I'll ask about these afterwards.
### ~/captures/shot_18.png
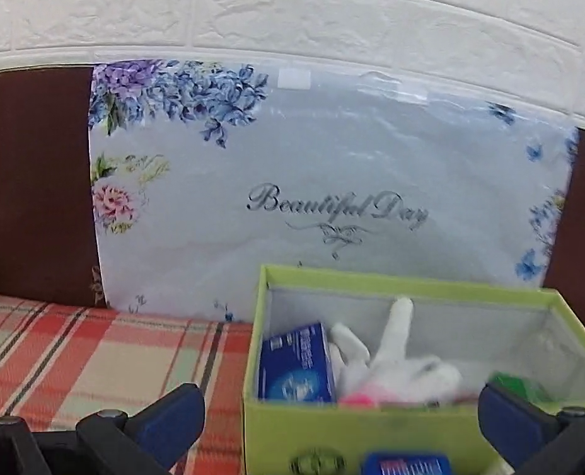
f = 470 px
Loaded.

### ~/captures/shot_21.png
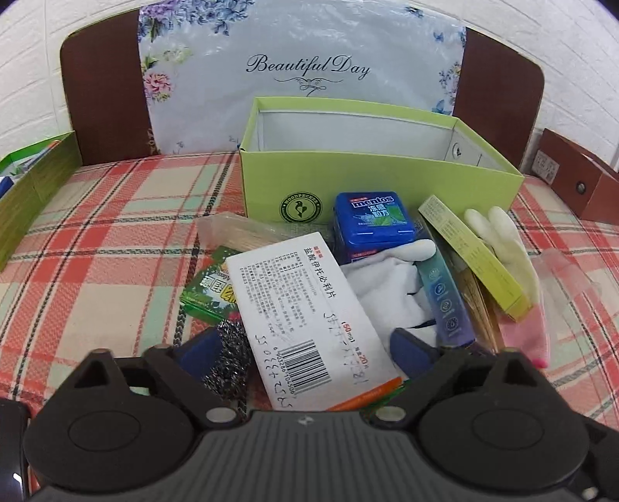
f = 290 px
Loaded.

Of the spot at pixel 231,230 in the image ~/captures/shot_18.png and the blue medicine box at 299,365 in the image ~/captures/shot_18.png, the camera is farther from the spot at pixel 231,230 in the image ~/captures/shot_18.png.
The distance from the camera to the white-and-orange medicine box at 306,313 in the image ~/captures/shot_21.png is 15.4 cm.
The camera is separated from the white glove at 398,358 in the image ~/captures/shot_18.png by 36.3 cm.
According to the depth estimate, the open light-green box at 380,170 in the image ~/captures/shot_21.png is 21.2 cm from the camera.
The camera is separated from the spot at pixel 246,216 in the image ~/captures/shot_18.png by 43.8 cm.
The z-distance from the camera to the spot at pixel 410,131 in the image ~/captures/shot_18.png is 41.0 cm.
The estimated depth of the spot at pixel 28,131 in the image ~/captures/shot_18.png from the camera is 40.7 cm.
